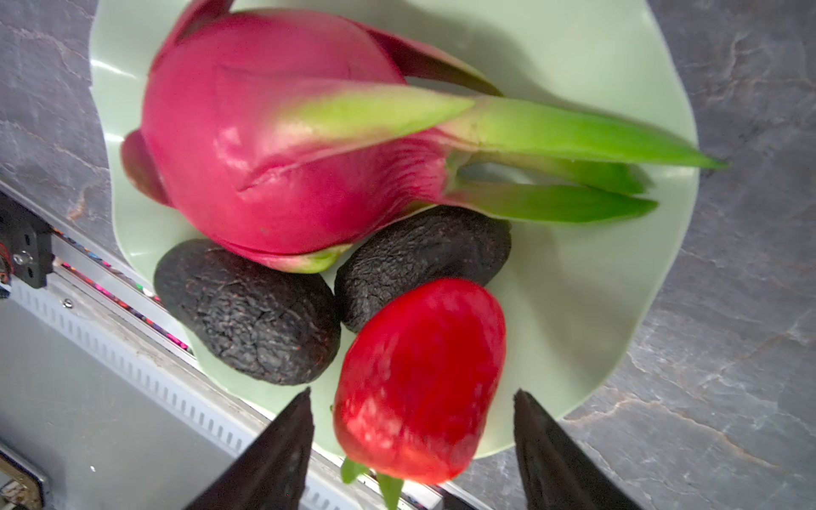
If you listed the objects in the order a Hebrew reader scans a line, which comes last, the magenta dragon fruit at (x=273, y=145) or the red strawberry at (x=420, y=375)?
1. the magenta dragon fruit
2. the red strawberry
1
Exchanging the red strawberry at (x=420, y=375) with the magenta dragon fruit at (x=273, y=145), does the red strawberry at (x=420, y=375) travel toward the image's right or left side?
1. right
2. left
2
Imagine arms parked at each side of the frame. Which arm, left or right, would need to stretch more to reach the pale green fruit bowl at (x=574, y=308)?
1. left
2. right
1
